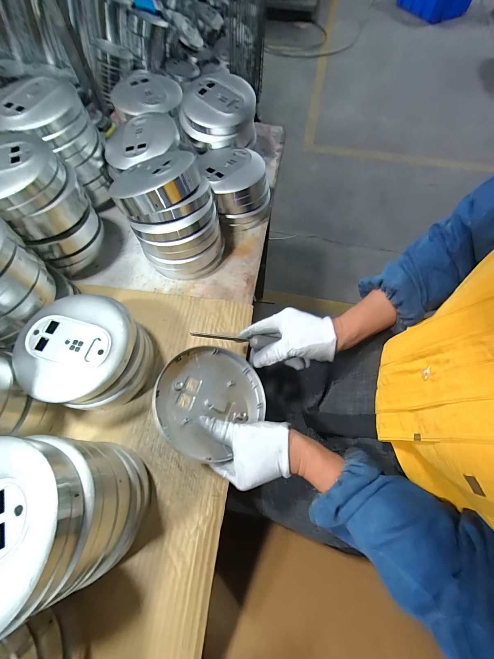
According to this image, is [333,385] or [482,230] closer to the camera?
[482,230]

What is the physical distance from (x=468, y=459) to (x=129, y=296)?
1.530 feet

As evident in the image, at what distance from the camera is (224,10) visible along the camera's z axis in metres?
1.157

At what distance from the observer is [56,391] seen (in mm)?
309

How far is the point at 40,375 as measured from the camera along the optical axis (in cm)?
31.2

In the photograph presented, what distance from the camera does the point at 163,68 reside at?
107.3 cm

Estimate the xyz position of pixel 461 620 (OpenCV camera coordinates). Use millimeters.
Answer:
(172, 234, 220)

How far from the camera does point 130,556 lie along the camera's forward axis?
0.313m

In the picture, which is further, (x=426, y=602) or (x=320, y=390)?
(x=320, y=390)

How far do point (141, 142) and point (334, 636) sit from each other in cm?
80.9

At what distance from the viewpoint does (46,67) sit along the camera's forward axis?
1.059 metres

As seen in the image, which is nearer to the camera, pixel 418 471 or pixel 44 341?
pixel 418 471

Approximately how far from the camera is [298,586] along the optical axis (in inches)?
16.95

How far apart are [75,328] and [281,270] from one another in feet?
3.543

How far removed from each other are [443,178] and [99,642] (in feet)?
7.178

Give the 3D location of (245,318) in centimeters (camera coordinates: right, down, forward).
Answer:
(-0.3, -1.8, 45.0)

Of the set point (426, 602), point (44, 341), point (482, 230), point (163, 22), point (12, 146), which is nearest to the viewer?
point (426, 602)

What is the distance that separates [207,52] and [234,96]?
923 mm

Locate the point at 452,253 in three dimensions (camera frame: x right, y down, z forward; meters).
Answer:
(0.241, -0.089, 0.321)

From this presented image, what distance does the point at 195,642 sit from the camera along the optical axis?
29.1cm

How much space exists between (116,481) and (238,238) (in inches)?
16.64

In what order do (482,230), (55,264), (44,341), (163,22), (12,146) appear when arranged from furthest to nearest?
1. (163,22)
2. (55,264)
3. (12,146)
4. (44,341)
5. (482,230)

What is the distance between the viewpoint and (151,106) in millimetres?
510
